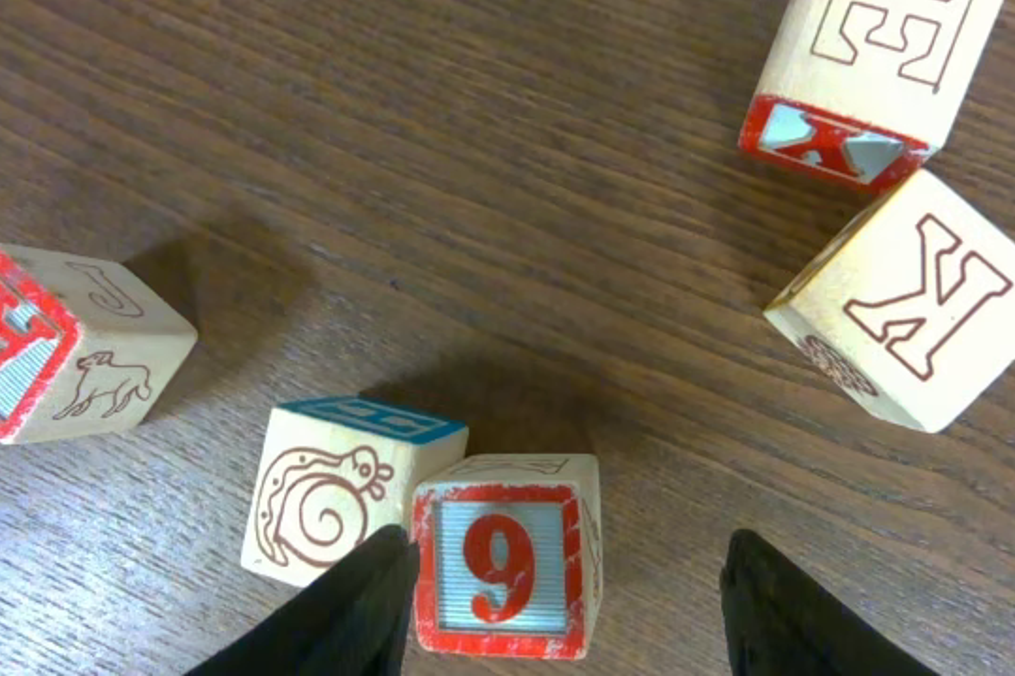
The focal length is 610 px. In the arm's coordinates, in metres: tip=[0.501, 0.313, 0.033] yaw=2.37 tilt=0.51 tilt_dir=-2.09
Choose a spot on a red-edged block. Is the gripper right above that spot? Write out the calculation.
Red-edged block: pixel (505, 524)
Where the gripper would land: (569, 549)
Offset right in the image ≈ -0.012 m
Offset up in the image ≈ 0.004 m
Image right, in the arm's axes = (cos(yaw), sin(yaw)) = (cos(2.37), sin(2.37)) = (-0.717, 0.697)
Image up, in the arm's axes = (-sin(yaw), cos(yaw)) = (-0.697, -0.717)
Move = offset right * image right + offset up * image up = -0.012 * (-0.717, 0.697) + 0.004 * (-0.697, -0.717) = (0.006, -0.011) m
Goal = tip + move = (0.501, 0.313) + (0.006, -0.011) = (0.507, 0.302) m
Distance to move = sqrt(0.006^2 + (-0.011)^2) = 0.013 m
Lined up (within 0.02 m)? 0.013 < 0.02, so yes
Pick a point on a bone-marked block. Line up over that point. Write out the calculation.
Bone-marked block: pixel (923, 300)
Where the gripper would land: (569, 549)
Offset right in the image ≈ 0.054 m
Offset up in the image ≈ 0.040 m
Image right, in the arm's axes = (cos(yaw), sin(yaw)) = (cos(2.37), sin(2.37)) = (-0.717, 0.697)
Image up, in the arm's axes = (-sin(yaw), cos(yaw)) = (-0.697, -0.717)
Move = offset right * image right + offset up * image up = 0.054 * (-0.717, 0.697) + 0.040 * (-0.697, -0.717) = (-0.067, 0.009) m
Goal = tip + move = (0.501, 0.313) + (-0.067, 0.009) = (0.434, 0.322) m
Distance to move = sqrt((-0.067)^2 + 0.009^2) = 0.068 m
Already lined up (within 0.02 m)? 0.068 >= 0.02, so no
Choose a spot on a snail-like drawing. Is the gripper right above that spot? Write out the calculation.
Snail-like drawing: pixel (317, 488)
Where the gripper would land: (569, 549)
Offset right in the image ≈ -0.046 m
Offset up in the image ≈ 0.008 m
Image right, in the arm's axes = (cos(yaw), sin(yaw)) = (cos(2.37), sin(2.37)) = (-0.717, 0.697)
Image up, in the arm's axes = (-sin(yaw), cos(yaw)) = (-0.697, -0.717)
Move = offset right * image right + offset up * image up = -0.046 * (-0.717, 0.697) + 0.008 * (-0.697, -0.717) = (0.027, -0.038) m
Goal = tip + move = (0.501, 0.313) + (0.027, -0.038) = (0.528, 0.275) m
Distance to move = sqrt(0.027^2 + (-0.038)^2) = 0.047 m
Lined up (within 0.02 m)? 0.047 >= 0.02, so no
